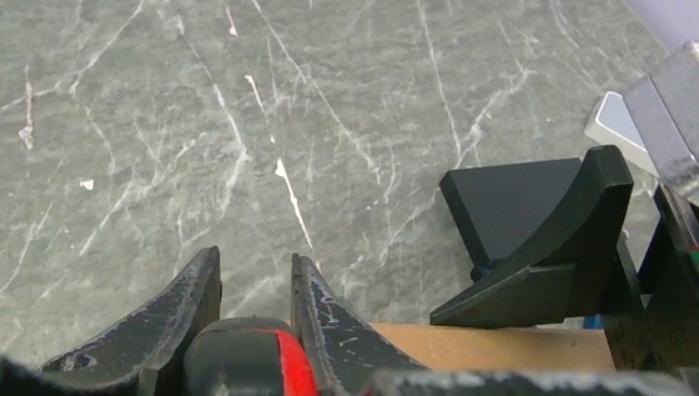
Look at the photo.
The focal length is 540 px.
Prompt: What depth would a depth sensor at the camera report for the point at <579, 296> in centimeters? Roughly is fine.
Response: 26 centimeters

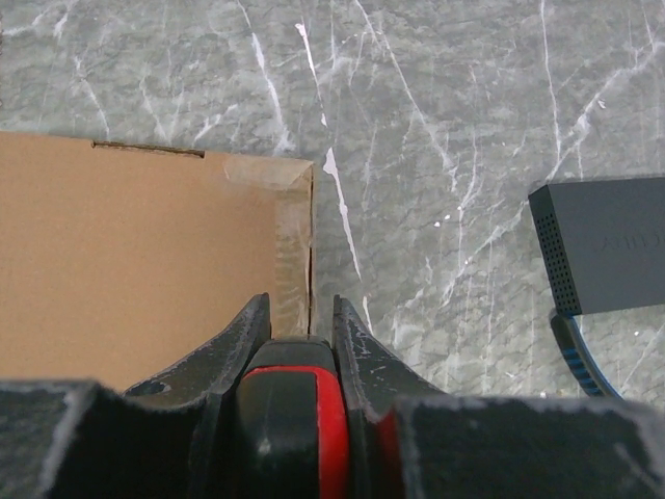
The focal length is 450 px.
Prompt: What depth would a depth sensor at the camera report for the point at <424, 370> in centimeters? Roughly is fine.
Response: 31 centimeters

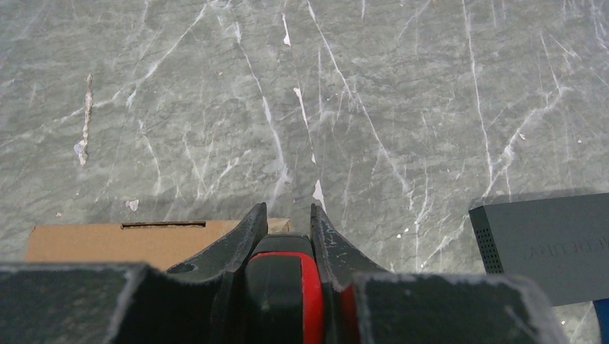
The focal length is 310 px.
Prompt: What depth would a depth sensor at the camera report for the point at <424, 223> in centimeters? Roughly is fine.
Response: 32 centimeters

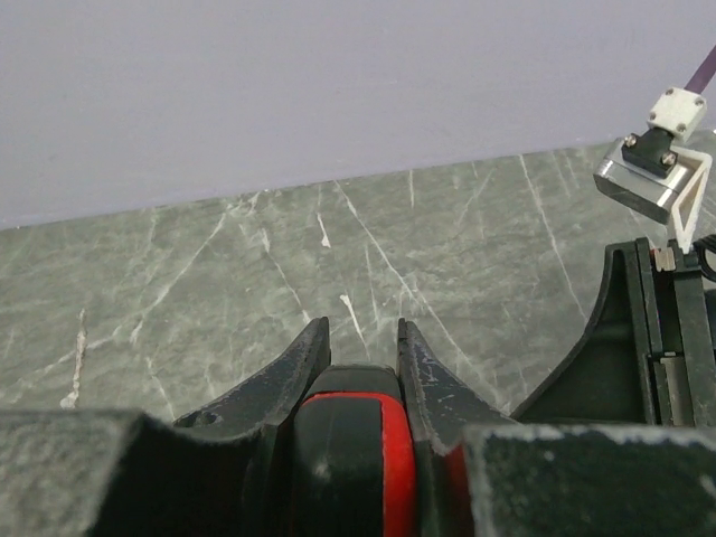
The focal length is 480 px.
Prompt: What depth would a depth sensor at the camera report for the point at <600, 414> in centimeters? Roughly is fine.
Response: 21 centimeters

